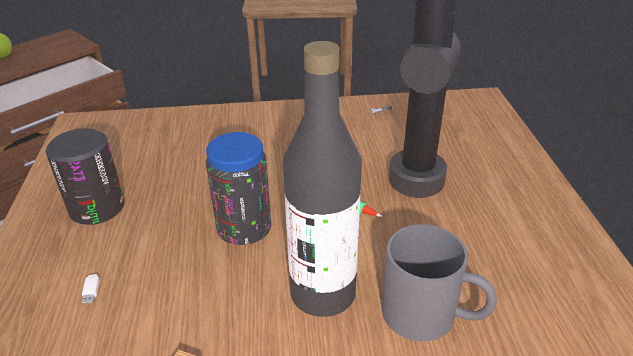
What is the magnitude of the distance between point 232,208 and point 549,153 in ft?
5.861

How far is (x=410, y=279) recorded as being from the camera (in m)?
0.543

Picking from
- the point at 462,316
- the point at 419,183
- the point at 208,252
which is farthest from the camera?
the point at 419,183

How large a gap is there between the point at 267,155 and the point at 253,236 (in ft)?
0.657

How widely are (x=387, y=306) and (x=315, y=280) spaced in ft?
0.273

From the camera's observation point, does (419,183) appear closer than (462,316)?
No

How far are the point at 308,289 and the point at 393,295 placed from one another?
0.297 feet

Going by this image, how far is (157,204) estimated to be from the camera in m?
0.777

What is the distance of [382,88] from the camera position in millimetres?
2572

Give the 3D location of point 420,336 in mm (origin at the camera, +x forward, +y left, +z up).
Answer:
(587, -109, -167)

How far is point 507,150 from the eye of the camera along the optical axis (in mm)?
872

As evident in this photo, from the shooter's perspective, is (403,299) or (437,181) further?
(437,181)

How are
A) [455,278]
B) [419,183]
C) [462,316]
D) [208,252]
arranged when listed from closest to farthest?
1. [455,278]
2. [462,316]
3. [208,252]
4. [419,183]

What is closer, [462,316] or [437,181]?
[462,316]

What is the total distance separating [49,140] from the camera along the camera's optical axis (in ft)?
2.985

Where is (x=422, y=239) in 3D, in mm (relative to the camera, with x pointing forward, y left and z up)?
(608, -116, -66)

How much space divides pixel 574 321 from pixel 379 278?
0.711 feet

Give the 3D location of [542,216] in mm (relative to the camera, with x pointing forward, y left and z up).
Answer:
(748, -303, -52)

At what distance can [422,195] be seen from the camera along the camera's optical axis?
2.540 feet

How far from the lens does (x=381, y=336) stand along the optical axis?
59.8 centimetres

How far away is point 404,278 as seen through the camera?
54.7cm

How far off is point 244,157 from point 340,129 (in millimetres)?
171

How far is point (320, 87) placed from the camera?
1.552ft
